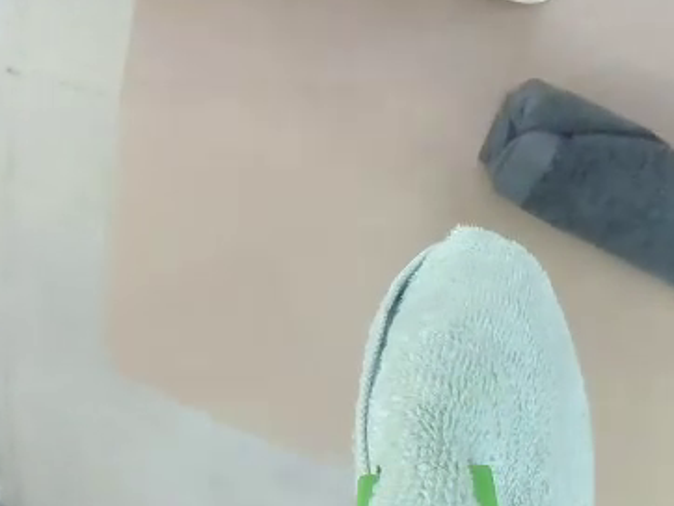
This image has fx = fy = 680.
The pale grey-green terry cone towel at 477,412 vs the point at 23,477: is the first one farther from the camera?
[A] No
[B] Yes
A
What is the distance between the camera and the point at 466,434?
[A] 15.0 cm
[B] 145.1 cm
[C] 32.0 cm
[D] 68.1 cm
A
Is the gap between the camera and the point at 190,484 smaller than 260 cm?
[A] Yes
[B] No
A
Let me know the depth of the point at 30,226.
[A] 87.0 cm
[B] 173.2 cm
B
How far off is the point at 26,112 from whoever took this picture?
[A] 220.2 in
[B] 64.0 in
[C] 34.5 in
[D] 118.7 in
B
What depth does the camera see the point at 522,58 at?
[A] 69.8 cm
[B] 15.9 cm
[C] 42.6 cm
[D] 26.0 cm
C
